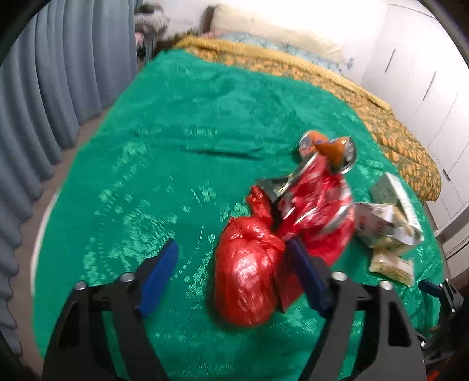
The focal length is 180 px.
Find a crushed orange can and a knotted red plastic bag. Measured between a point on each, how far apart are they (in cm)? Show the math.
Crushed orange can: at (325, 149), depth ≈ 21.1 cm
Knotted red plastic bag: at (249, 264), depth ≈ 10.5 cm
Offset in the image plane ≈ 15.3 cm
Depth offset = 21.1 - 10.5 = 10.6 cm
Distance = sqrt(offset in the image plane^2 + depth offset^2) = sqrt(15.3^2 + 10.6^2) = 18.6 cm
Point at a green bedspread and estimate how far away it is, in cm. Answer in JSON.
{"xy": [176, 123], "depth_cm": 23.6}
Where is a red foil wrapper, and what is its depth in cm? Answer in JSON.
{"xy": [317, 205], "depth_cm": 12.8}
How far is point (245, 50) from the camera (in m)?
0.730
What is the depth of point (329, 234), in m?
0.121
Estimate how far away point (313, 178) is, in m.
0.133
